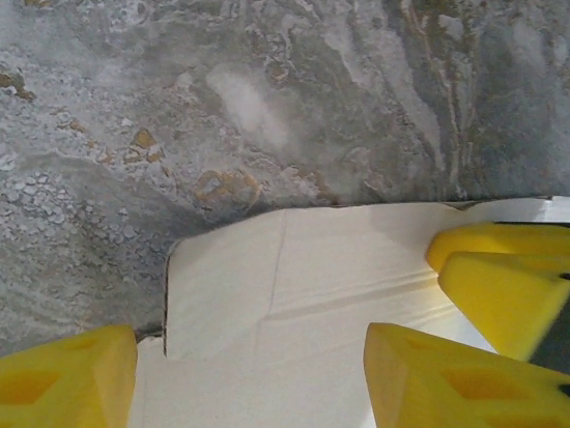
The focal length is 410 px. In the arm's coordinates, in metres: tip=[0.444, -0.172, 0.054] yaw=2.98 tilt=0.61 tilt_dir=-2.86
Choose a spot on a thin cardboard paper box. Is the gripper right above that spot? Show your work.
Thin cardboard paper box: pixel (276, 294)
Going straight down, the gripper lands at: (221, 322)
Offset right in the image ~ 0.017 m
Offset up in the image ~ 0.004 m
Image right, in the arm's axes = (cos(yaw), sin(yaw)) = (cos(2.98), sin(2.98)) = (-0.987, 0.161)
Image up, in the arm's axes = (-sin(yaw), cos(yaw)) = (-0.161, -0.987)
Move = offset right * image right + offset up * image up = 0.017 * (-0.987, 0.161) + 0.004 * (-0.161, -0.987) = (-0.017, -0.001) m
New position = tip + move = (0.444, -0.172) + (-0.017, -0.001) = (0.427, -0.173) m
Length of the move = sqrt((-0.017)**2 + (-0.001)**2) = 0.017 m
Lined up (within 0.02 m)? 0.017 < 0.02, so yes
